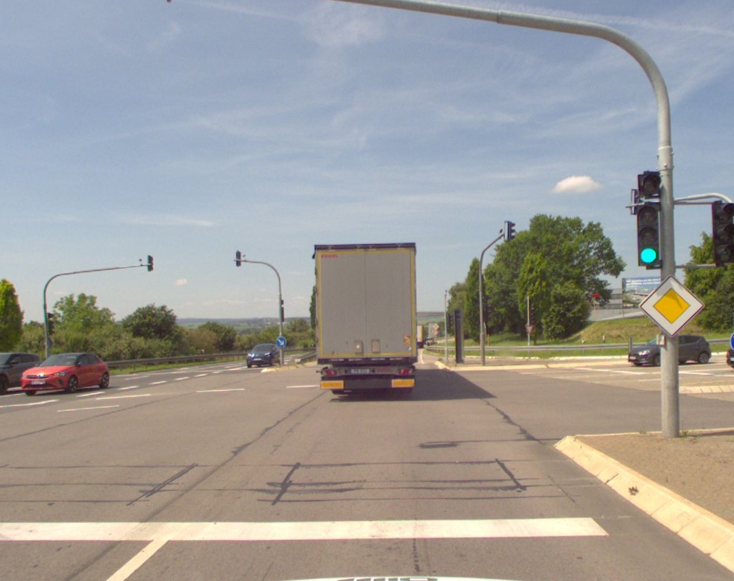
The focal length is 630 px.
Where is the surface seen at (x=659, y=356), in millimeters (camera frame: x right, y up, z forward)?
(13771, -3109, 29378)

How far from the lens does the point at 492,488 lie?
6.32 metres

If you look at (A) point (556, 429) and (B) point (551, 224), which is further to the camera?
(B) point (551, 224)

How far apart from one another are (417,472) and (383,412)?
633 centimetres

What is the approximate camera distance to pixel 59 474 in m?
7.58

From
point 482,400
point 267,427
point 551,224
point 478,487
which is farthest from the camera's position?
point 551,224

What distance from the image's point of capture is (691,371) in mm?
25532

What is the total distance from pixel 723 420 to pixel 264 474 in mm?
8505

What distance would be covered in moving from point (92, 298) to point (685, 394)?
68684 mm

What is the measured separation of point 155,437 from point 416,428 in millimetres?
4395

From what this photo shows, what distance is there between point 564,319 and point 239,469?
52.9 m

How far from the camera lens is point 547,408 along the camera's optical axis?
13654mm

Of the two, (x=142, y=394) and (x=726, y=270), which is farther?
(x=726, y=270)

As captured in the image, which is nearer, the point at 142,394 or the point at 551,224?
the point at 142,394

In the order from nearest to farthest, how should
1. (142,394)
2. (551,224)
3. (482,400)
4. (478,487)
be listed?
(478,487) < (482,400) < (142,394) < (551,224)

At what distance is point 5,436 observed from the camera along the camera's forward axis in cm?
1094

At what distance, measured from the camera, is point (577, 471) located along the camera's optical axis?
704 cm

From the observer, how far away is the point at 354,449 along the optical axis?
8836mm

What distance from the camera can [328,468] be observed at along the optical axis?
24.8ft

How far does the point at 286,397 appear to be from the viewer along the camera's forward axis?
17938mm

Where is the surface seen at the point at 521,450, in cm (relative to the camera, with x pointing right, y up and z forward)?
(210, -217, 845)

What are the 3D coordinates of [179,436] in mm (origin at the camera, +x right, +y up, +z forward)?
(-3155, -2446, 10561)

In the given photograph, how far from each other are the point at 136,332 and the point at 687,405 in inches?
2042
